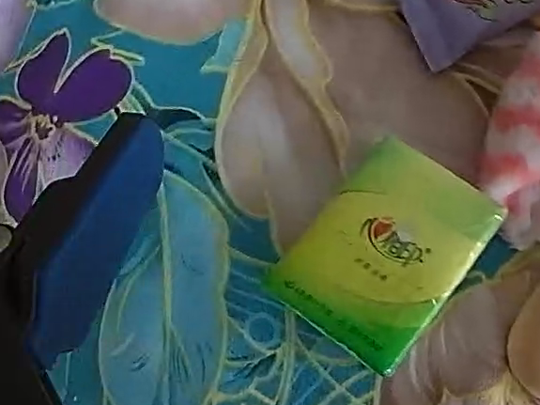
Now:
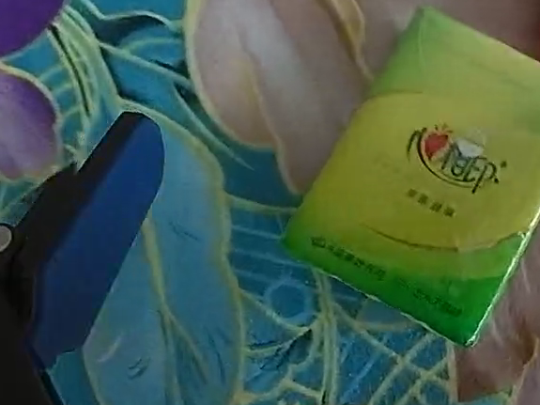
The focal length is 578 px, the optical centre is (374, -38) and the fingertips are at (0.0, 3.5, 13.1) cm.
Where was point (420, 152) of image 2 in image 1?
[370, 234]
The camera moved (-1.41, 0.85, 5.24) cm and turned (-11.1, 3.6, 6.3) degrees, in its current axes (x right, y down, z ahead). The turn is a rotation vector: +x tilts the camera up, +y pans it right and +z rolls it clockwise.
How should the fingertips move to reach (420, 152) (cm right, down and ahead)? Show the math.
In image 1: (370, 234)
Lens distortion: noticeable, but triangulation still works here
Without the rotation = (370, 234) rotated by (11.1, -3.6, -6.3) degrees = (357, 108)
Disparity in x = 357 - 420 = -63 px
Pixels from centre = 357 - 374 = -17 px
Depth = (focal length · move right - pixels from centre · move ahead) / disparity = (578 · (-1.41) - (-17) · 5.24) / (-63) = (-814.98 - (-89.08)) / (-63) = -725.9 / (-63) = 11.5 cm
Right of the camera = (x - centre x) · depth / focal length = (420 - 374) · 11.5 / 578 = 0.9 cm
Down from the camera = (y - centre y) · depth / focal length = (152 - (-38)) · 11.5 / 578 = 3.8 cm
Offset = (right, down, depth) - fingertips = (0.9, 3.8, 11.5) - (0.0, 3.5, 13.1) = (0.9, 0.3, -1.6) cm
Would the fingertips close on that exact spot? yes
